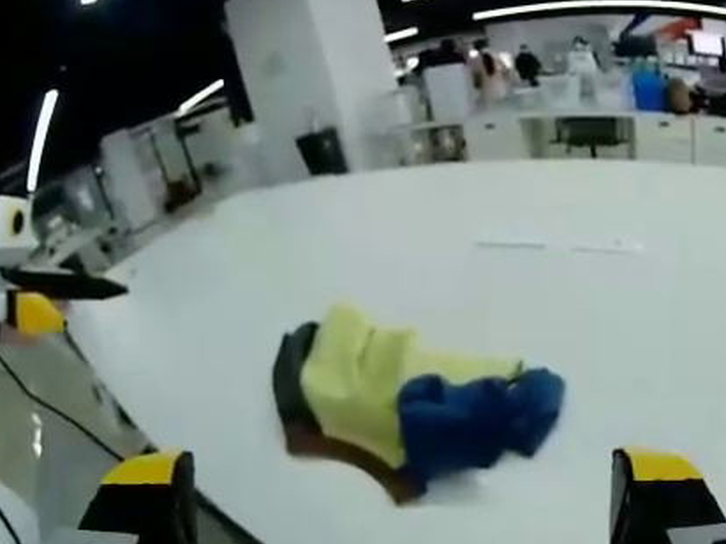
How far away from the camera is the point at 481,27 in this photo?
593.4 cm

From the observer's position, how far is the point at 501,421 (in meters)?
0.27

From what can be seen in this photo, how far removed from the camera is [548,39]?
5762 millimetres

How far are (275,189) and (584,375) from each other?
165.1cm

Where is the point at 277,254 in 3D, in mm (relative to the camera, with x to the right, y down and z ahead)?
(-212, -45, 910)

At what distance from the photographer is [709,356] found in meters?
0.27

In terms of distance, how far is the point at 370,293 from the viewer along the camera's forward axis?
1.983 ft

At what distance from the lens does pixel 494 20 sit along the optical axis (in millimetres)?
6033

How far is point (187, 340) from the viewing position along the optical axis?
644 millimetres

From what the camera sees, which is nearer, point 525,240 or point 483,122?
point 525,240

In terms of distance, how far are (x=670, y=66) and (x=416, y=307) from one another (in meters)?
7.38

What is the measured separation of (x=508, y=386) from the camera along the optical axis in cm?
30.9

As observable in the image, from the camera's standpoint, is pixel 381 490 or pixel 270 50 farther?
pixel 270 50

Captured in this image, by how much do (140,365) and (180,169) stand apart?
23.257 feet

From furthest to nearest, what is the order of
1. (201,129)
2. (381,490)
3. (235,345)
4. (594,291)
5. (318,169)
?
(201,129), (318,169), (235,345), (594,291), (381,490)

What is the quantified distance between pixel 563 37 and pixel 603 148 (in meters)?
5.01

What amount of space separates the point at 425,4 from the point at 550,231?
6.45 meters

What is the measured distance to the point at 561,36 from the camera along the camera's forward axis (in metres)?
5.60

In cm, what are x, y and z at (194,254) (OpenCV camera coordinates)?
(-57.9, -6.5, 119.4)

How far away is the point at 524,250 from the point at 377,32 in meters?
3.47

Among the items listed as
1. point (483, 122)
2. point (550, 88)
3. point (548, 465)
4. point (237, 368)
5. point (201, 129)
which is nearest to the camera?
point (548, 465)

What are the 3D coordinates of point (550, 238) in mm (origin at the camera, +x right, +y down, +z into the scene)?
(327, -62, 597)

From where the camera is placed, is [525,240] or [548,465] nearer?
[548,465]
